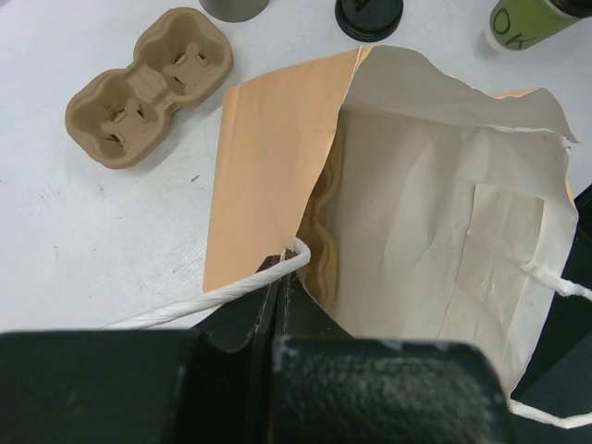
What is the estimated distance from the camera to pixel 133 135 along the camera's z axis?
1.524 ft

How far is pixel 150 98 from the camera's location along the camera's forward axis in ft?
1.402

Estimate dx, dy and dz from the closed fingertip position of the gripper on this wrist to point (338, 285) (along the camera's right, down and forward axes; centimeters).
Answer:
(3.8, 2.7, 12.2)

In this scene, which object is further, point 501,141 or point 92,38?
point 92,38

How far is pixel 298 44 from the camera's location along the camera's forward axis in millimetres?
490

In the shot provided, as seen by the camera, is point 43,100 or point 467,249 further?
point 43,100

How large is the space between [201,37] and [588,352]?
639mm

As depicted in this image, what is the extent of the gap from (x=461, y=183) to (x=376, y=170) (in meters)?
0.054

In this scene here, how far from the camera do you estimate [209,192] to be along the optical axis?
18.76 inches

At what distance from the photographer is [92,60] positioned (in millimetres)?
485

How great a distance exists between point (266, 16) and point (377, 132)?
0.355 meters

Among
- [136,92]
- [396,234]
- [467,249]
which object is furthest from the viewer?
[136,92]

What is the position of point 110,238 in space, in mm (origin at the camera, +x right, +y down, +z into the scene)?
(-239, 16, 472)

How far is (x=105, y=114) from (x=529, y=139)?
459 millimetres

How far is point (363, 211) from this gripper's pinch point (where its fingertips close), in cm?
12.5

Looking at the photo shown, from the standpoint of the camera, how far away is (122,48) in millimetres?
487

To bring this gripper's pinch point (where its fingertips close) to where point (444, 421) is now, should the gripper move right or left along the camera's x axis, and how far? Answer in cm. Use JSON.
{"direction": "right", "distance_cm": 1.7}

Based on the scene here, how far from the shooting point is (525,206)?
19.0 centimetres

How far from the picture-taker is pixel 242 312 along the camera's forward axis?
0.090m

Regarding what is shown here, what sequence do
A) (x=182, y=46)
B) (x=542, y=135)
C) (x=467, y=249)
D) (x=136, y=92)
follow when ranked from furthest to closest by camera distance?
(x=182, y=46) > (x=136, y=92) > (x=467, y=249) > (x=542, y=135)

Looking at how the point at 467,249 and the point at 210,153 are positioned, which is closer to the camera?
the point at 467,249

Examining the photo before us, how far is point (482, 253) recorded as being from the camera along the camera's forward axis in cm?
21.2

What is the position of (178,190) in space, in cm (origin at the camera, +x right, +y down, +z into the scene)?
(-15.2, -4.7, 47.6)

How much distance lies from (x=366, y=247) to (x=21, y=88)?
513 mm

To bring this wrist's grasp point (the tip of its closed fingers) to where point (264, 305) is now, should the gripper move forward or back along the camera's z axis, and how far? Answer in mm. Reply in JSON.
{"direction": "back", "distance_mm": 55}

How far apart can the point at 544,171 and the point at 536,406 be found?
43.0cm

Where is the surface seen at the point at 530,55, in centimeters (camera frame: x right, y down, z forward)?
(32.3, -23.4, 49.1)
